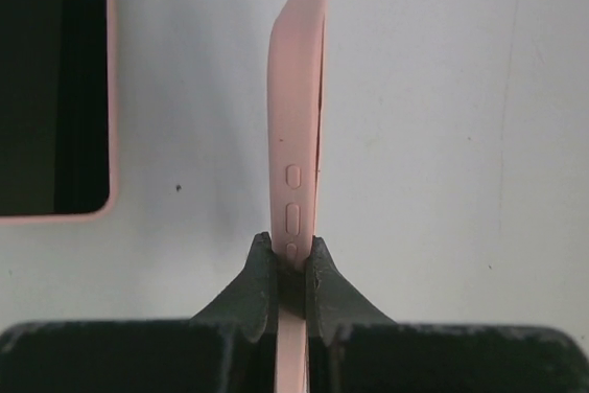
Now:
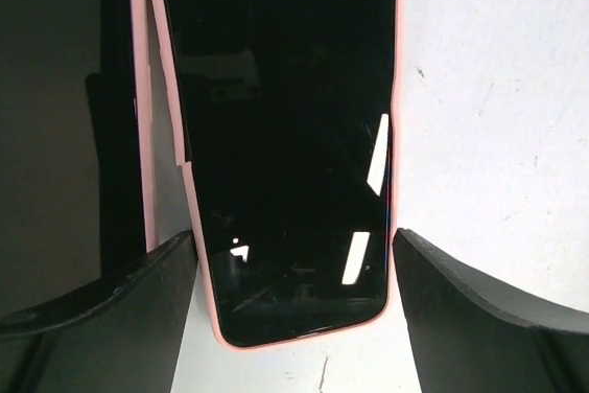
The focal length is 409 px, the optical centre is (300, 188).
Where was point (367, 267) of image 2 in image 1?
moved
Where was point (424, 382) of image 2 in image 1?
on the gripper
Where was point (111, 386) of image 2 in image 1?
on the gripper
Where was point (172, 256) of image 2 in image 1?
on the gripper
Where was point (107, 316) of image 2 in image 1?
on the gripper
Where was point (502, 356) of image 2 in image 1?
on the gripper
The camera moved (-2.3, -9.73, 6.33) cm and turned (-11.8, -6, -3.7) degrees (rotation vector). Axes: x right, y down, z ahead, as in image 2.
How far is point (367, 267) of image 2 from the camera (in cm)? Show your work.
Same point in image 1: it moved, so can't triangulate
Depth ≈ 16.1 cm
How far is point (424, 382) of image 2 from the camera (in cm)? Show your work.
Same point in image 1: it moves with the camera, so can't triangulate
Depth ≈ 11.8 cm
